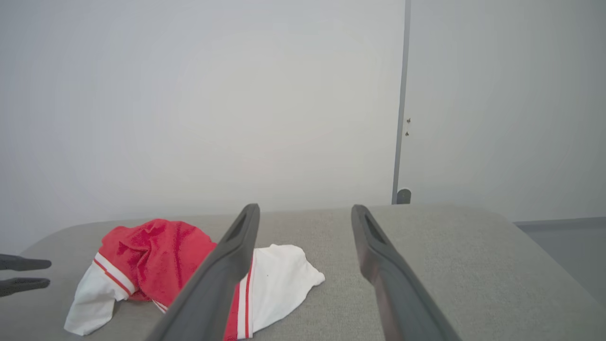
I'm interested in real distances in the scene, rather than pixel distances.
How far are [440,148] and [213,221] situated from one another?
64.9 centimetres

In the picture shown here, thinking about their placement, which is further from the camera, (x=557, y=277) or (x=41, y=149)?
(x=41, y=149)

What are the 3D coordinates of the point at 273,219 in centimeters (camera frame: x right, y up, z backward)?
(-5.9, -10.3, -49.1)

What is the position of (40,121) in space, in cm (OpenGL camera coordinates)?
(-72.8, 13.8, -61.9)

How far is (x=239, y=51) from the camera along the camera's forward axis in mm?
535

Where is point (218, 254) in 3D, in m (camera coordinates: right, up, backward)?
(-0.029, -0.029, -0.081)

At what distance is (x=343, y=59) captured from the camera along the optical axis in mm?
537

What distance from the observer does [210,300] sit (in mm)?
69

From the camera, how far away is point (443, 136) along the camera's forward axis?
667mm

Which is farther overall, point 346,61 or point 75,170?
point 75,170

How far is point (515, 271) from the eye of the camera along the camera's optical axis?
32.5 centimetres

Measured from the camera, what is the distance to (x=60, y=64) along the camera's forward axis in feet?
1.800

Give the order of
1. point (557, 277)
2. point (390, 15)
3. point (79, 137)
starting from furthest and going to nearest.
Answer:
point (79, 137) > point (390, 15) > point (557, 277)

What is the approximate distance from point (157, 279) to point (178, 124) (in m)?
0.437

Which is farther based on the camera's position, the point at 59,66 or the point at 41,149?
the point at 41,149

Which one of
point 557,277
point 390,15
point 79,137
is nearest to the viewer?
point 557,277

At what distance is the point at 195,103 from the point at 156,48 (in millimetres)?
143

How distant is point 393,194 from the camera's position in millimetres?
720

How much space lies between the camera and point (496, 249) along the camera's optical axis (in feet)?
1.200

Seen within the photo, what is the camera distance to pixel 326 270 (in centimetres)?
35.1

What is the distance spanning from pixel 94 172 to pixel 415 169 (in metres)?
0.973

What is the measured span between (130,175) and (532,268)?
3.053ft

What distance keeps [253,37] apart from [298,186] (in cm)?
40.0
